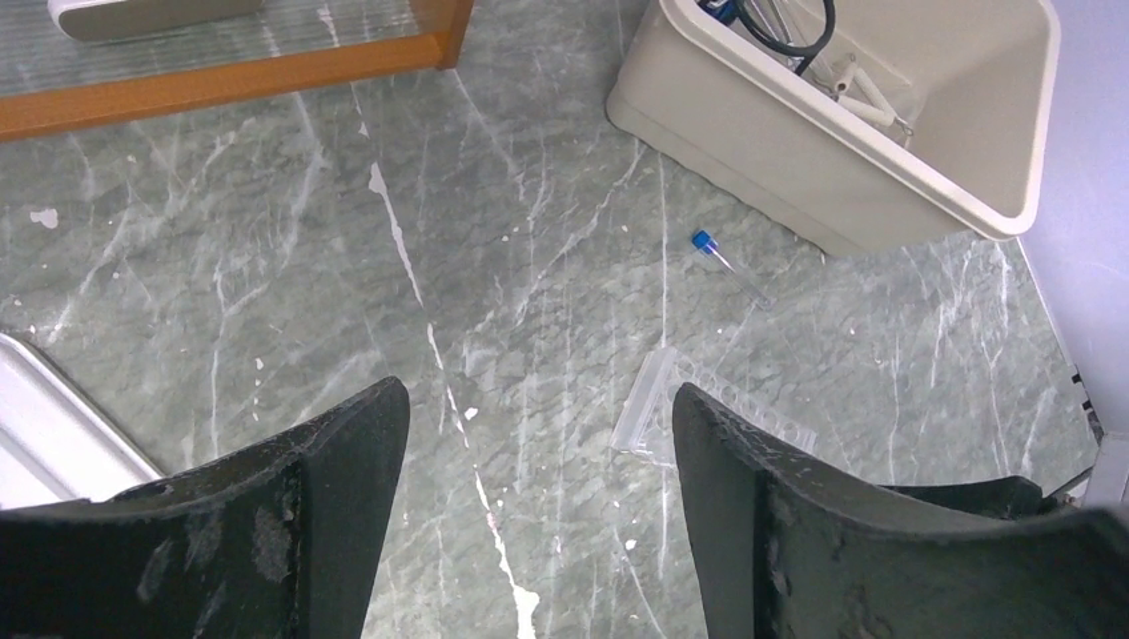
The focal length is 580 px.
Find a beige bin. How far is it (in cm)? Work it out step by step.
Pixel: (868, 193)
Endpoints: (621, 127), (1045, 127)
Size in pixels = 1045 - 621 = 424 px
Actual size ≈ 29.1 cm
Depth = focal length · actual size / size in pixels = 580 · 29.1 / 424 = 39.8 cm
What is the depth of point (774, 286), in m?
0.47
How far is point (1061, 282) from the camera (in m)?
0.61
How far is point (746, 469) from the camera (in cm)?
9.0
